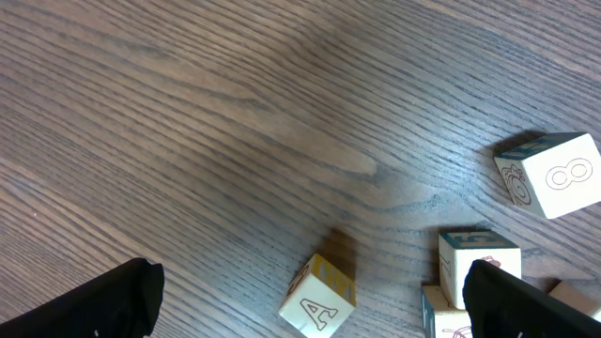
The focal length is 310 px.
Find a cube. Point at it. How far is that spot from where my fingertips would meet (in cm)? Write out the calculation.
Where the fingertips would meet: pixel (299, 278), depth ~ 9.5 cm
Cube: pixel (551, 176), depth ~ 13.7 cm
Ahead = object depth - fingertip depth = 13.7 - 9.5 = 4.2 cm
Right of the fingertips ~ 11.4 cm
Down from the fingertips ~ -3.1 cm
Straight-line distance = sqrt(ahead**2 + right**2 + down**2) = sqrt(4.2**2 + 11.4**2 + (-3.1)**2) = 12.5 cm
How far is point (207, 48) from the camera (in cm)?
18.9
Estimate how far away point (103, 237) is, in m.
0.211
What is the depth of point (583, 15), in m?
0.156
